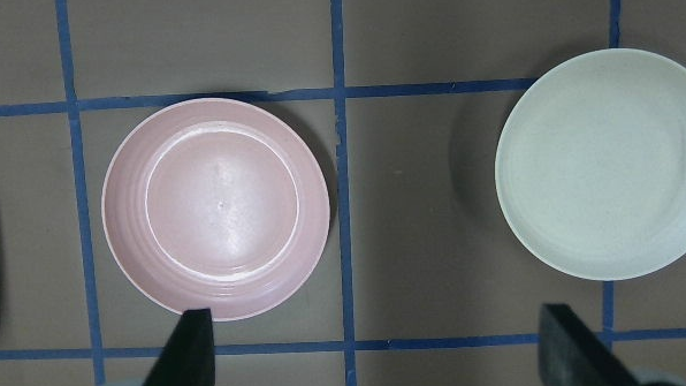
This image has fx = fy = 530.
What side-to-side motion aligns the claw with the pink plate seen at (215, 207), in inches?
Left 4.8 inches.
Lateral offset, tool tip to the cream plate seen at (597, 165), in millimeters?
Right 223 millimeters.
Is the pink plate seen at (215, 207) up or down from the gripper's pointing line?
Down.
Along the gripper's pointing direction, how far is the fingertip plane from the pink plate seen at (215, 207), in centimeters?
33.0 centimeters.
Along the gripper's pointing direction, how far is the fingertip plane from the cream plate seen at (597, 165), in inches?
12.5 inches.
